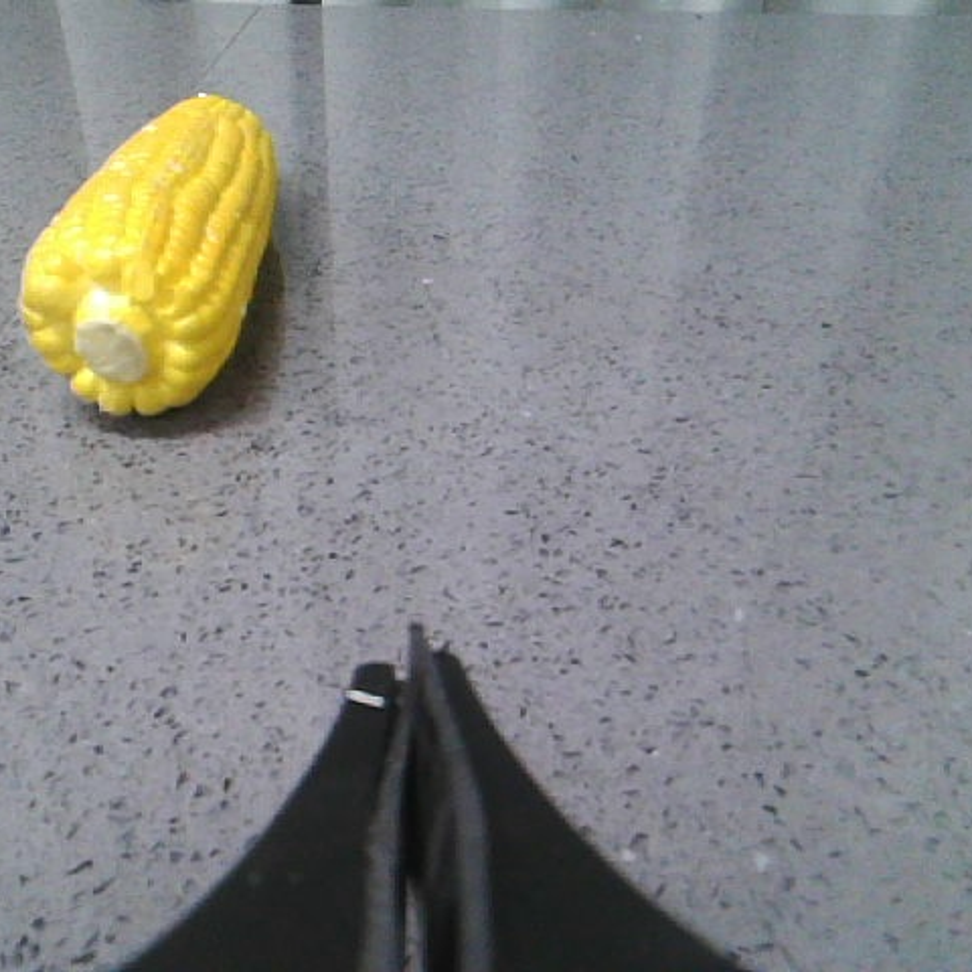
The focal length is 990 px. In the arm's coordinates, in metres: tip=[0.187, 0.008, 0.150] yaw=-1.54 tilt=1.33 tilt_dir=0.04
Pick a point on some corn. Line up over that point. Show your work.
Corn: pixel (142, 272)
Where the gripper would land: (430, 945)
Offset right in the image ≈ -0.059 m
Offset up in the image ≈ 0.128 m
Image right, in the arm's axes = (cos(yaw), sin(yaw)) = (cos(-1.54), sin(-1.54)) = (0.031, -1.000)
Image up, in the arm's axes = (-sin(yaw), cos(yaw)) = (1.000, 0.031)
Move = offset right × image right + offset up × image up = -0.059 × (0.031, -1.000) + 0.128 × (1.000, 0.031) = (0.126, 0.063) m
New position = tip + move = (0.187, 0.008) + (0.126, 0.063) = (0.313, 0.071) m
Length of the move = √(0.126² + 0.063²) = 0.141 m
Already lined up (within 0.02 m)? 0.141 ≥ 0.02, so no
